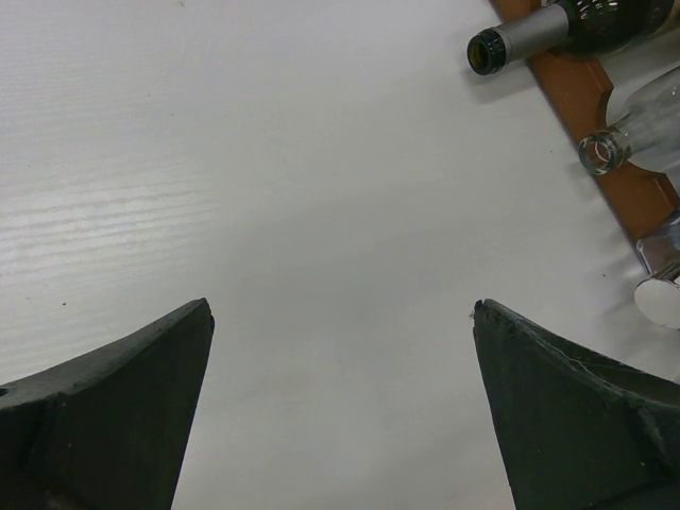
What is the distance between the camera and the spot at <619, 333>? 32.7 cm
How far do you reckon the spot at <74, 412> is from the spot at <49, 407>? 0.7 cm
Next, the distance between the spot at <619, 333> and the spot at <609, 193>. 10.5 cm
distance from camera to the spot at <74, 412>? 7.4 cm
